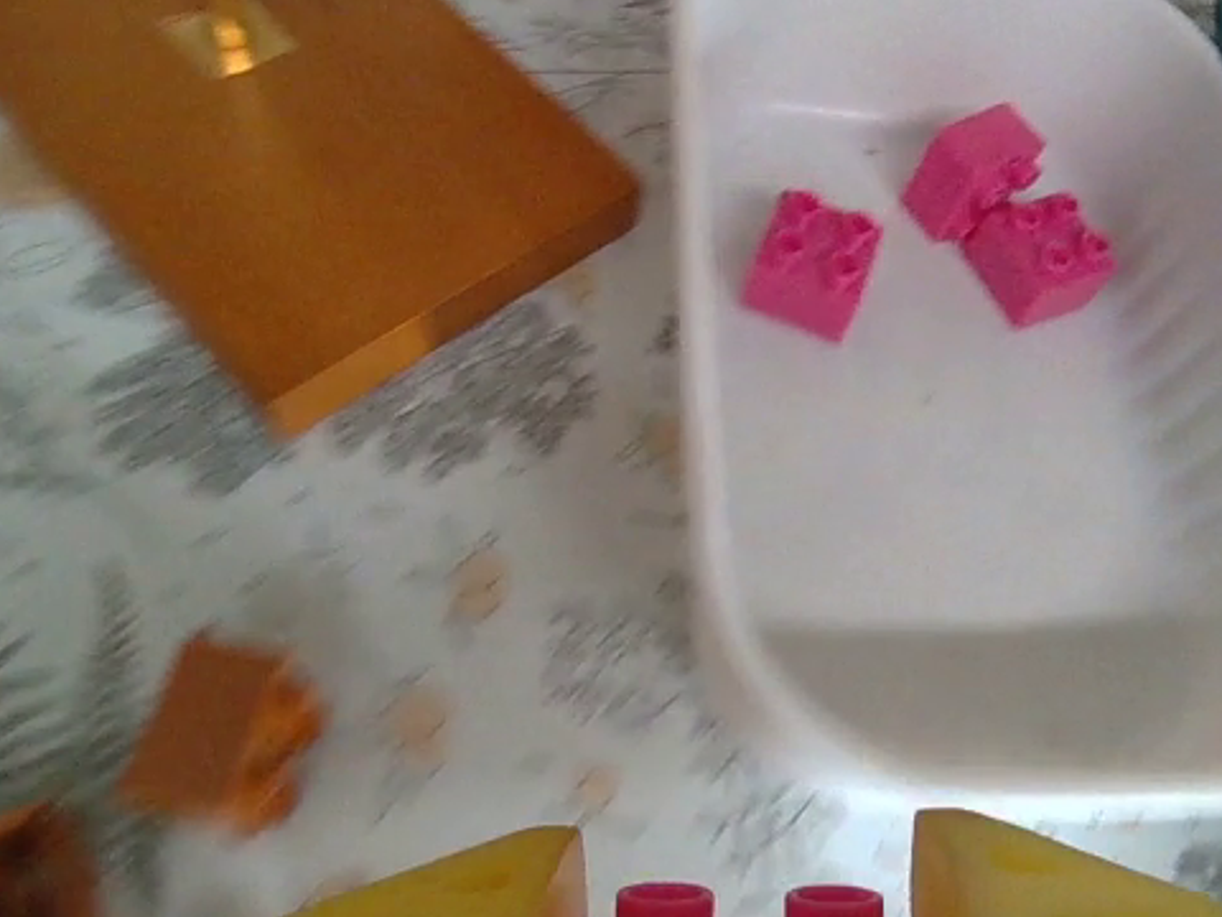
Claim one: the white tray at [1073, 566] is longer than the orange-brown lego at [238, 719]. Claim two: the white tray at [1073, 566] is shorter than the orange-brown lego at [238, 719]. Which one can be rejected, claim two or claim one? Return JSON.
Answer: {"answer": "claim two"}
If the white tray at [1073, 566] were tagged 'small' and the orange-brown lego at [238, 719] tagged 'large', would the tags be wrong? Return JSON.
Answer: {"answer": "yes"}
